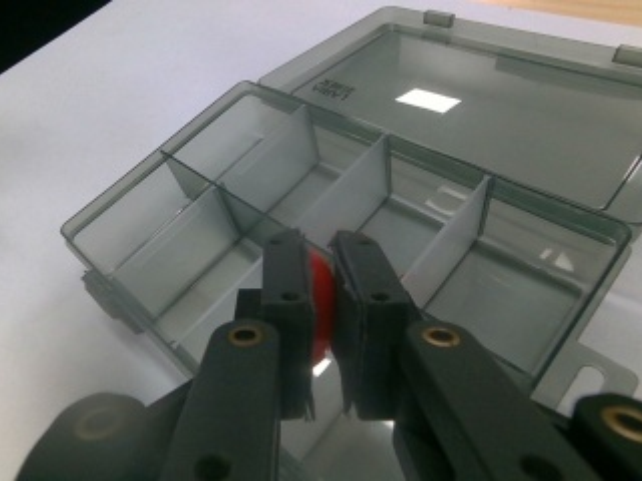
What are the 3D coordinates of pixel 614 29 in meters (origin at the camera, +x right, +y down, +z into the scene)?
(0.174, -0.126, 0.276)

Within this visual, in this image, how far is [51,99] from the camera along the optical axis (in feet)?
1.153

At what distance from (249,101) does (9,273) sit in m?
0.175

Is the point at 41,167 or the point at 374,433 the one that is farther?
the point at 41,167

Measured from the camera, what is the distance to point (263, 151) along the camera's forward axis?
0.211 m

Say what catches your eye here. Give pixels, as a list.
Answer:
- red disc [317,301]

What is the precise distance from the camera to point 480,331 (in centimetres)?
18.0

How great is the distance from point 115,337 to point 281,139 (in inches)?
5.03

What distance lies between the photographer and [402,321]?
7.7 centimetres

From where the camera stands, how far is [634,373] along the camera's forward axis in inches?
6.44

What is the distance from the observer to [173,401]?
6.3 cm

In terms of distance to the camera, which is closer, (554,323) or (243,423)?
(243,423)

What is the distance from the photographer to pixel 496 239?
201mm

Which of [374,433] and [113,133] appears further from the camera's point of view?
[113,133]

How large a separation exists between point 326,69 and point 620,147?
0.178 m

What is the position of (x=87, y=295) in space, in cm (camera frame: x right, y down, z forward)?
(-12.5, 2.9, 22.2)

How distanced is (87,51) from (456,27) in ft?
1.074

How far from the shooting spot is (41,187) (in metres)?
0.284
